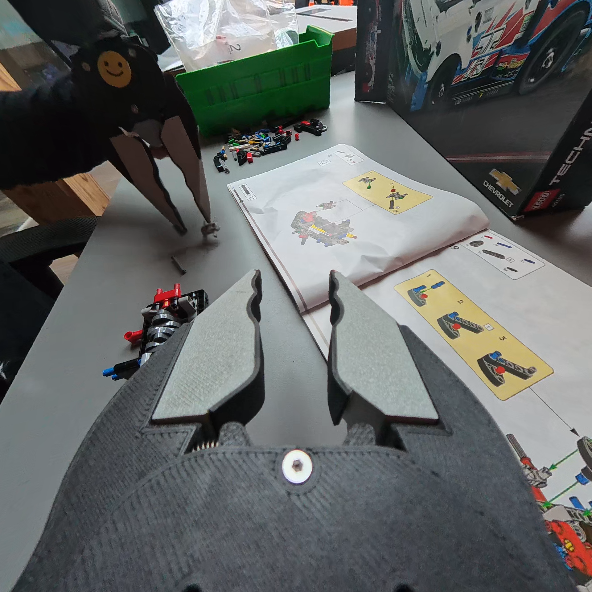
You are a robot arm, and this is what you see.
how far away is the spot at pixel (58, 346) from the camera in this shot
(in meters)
Around 0.231 m.

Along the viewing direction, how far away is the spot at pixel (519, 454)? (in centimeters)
That's 12.8 cm.

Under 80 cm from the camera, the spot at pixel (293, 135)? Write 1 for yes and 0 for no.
1

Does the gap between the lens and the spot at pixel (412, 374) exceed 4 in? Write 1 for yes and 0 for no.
0

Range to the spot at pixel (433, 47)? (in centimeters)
Roughly 31.1 cm from the viewpoint.

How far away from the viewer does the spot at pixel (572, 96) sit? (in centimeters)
About 17.1 cm from the camera.

